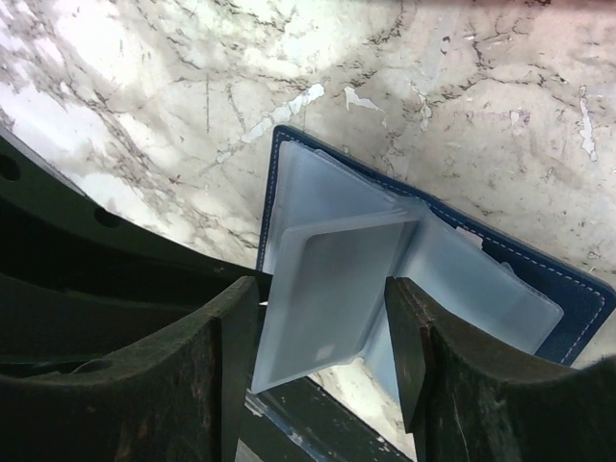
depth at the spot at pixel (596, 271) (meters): 0.137
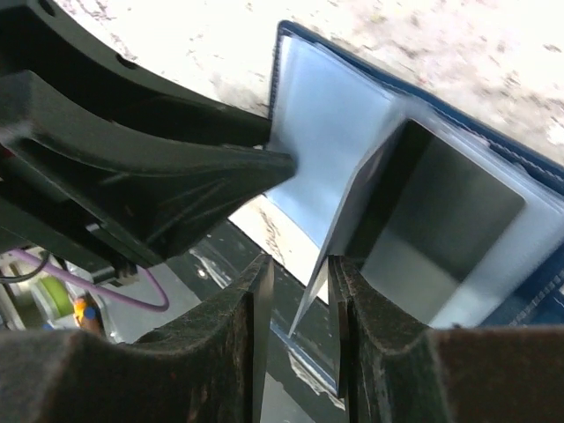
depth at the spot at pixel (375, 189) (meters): 0.176
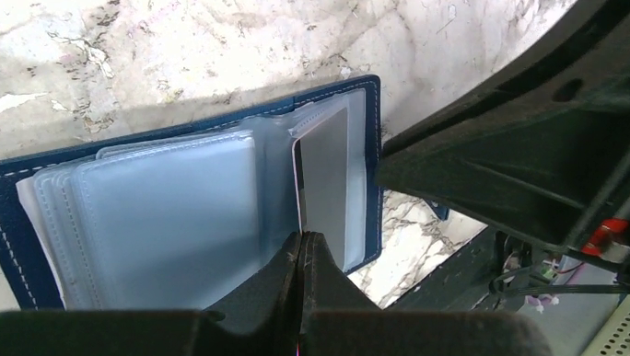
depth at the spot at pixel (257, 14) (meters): 0.152
